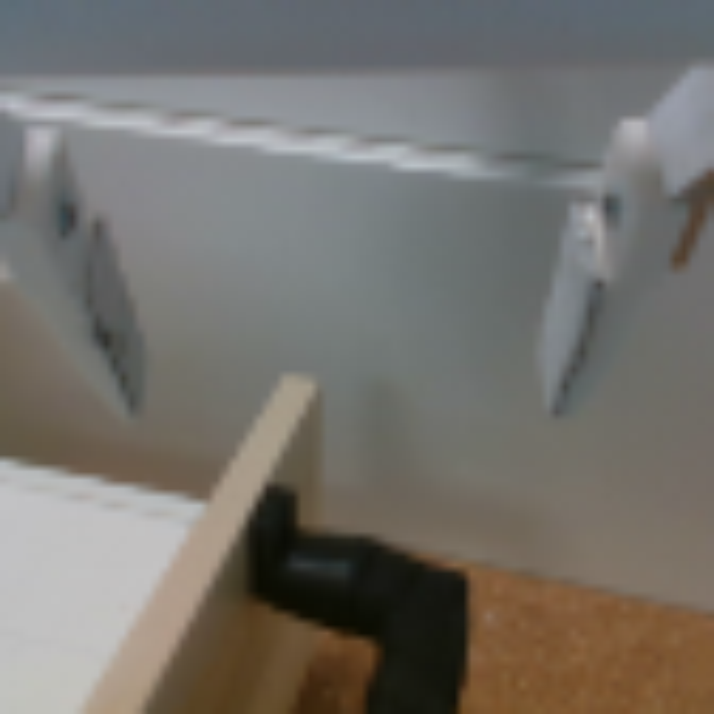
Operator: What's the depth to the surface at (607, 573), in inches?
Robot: 19.4 in
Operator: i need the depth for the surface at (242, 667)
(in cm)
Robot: 33.5 cm
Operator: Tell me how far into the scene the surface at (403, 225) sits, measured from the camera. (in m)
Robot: 0.402 m
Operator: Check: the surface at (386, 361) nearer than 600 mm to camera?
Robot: Yes
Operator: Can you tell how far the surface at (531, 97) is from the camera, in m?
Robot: 0.370 m
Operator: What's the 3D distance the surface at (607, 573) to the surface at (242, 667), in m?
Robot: 0.239 m
